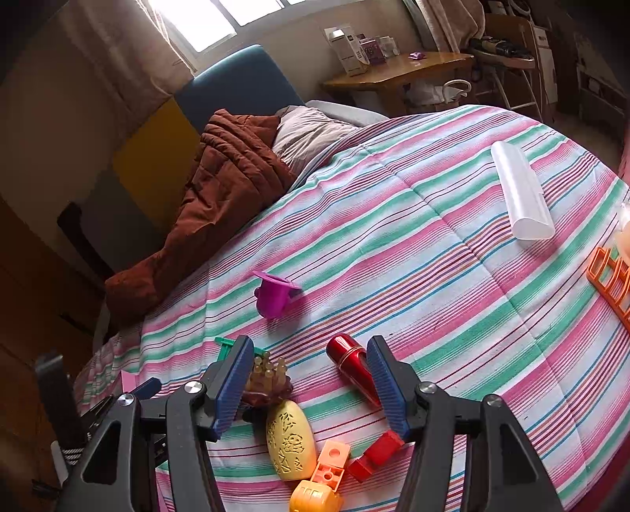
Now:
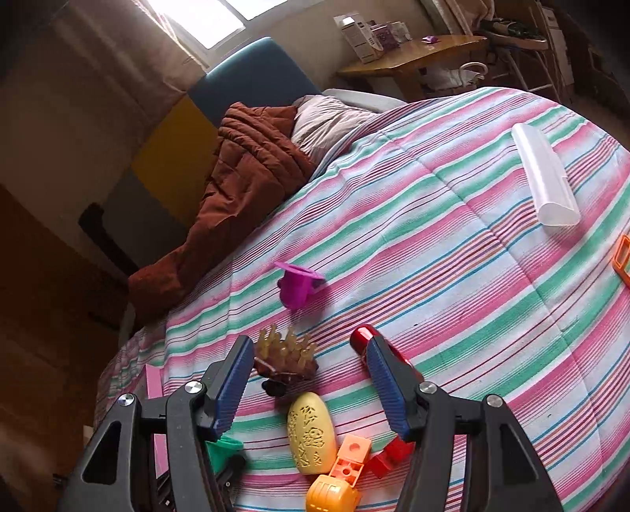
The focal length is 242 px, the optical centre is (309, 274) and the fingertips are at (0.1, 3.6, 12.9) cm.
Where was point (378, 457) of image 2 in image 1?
[358, 462]
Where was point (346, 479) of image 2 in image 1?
[328, 484]
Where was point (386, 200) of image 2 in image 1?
[363, 213]
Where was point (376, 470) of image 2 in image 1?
[357, 475]
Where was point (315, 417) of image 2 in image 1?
[294, 423]
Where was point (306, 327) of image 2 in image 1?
[282, 336]
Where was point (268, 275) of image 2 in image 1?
[246, 284]
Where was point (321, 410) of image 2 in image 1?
[299, 417]
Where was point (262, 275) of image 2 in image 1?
[240, 284]
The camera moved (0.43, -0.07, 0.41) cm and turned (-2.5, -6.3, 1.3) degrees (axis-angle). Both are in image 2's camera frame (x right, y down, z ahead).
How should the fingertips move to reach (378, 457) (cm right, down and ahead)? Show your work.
In image 1: (358, 462)
Lens distortion: too large to triangulate
Estimated depth: about 11.7 cm
Right of the camera: about 4.3 cm
Down from the camera: about 11.6 cm
From the fingertips = (right, down, depth) - fingertips = (4.3, 11.6, 11.7) - (0.1, 3.6, 12.9) = (4.2, 8.0, -1.2) cm
Is that point where the fingertips would close? no
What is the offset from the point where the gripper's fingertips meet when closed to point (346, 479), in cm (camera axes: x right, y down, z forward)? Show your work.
In image 1: (328, 484)
Lens distortion: too large to triangulate
Estimated depth: about 11.8 cm
Right of the camera: about 2.5 cm
Down from the camera: about 13.8 cm
From the fingertips = (right, down, depth) - fingertips = (2.5, 13.8, 11.8) - (0.1, 3.6, 12.9) = (2.4, 10.2, -1.1) cm
Is that point where the fingertips would close? no
